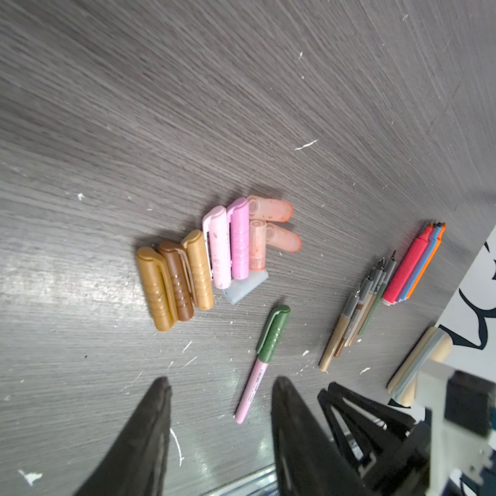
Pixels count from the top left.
how far is the green cap off the gripper centerline, left or right, in centimeters? Answer: It comes to 5.9 cm right.
To center the gripper on the pink pen at (x=238, y=211), go left or right? Answer: The answer is right.
tell me up or down in the wrist image to point at the pink pen at (x=238, y=211) Answer: In the picture, up.
Is the gripper going to be short of the green cap even after moving 20 cm in the direction it points? Answer: nope
After going 6.3 cm forward, am I still short of the pink pen at (x=238, y=211)? Answer: yep
